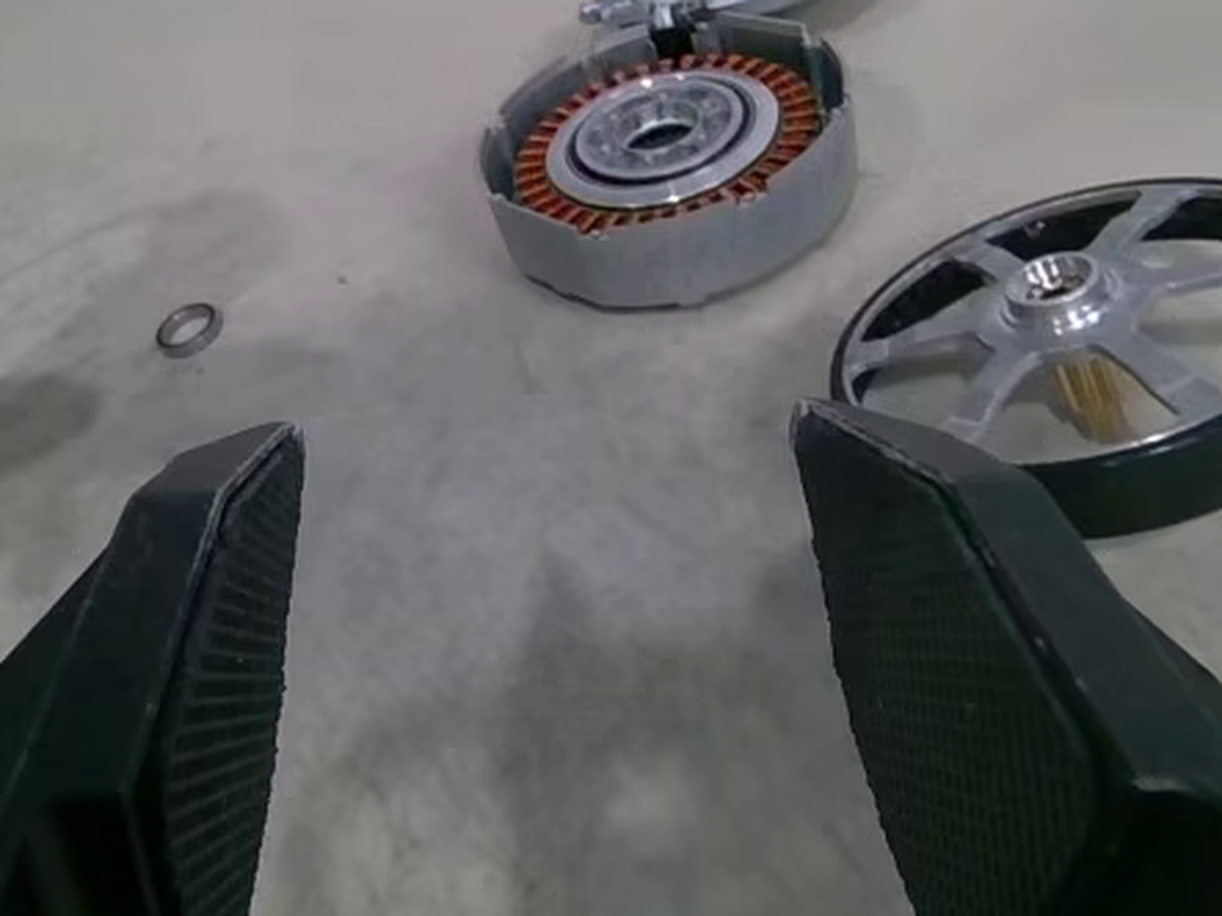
Measure the width of the round copper-wound motor housing at pixel (638, 197) from the image. [centimeters]
Answer:
8
